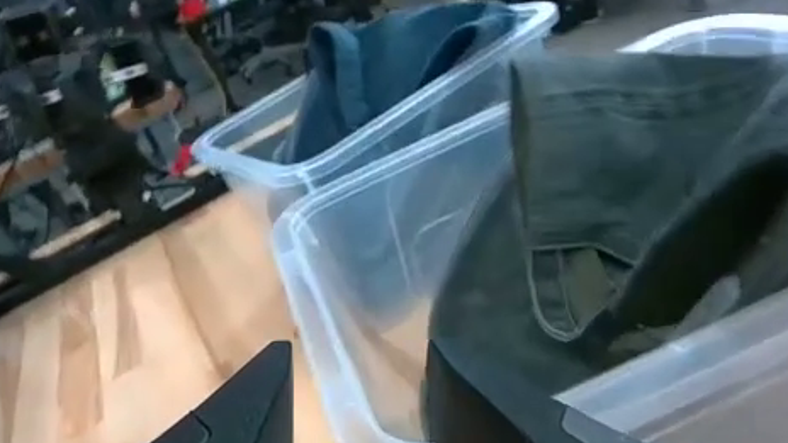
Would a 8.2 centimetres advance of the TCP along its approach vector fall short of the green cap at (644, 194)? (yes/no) Yes
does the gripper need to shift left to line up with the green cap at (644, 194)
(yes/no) No
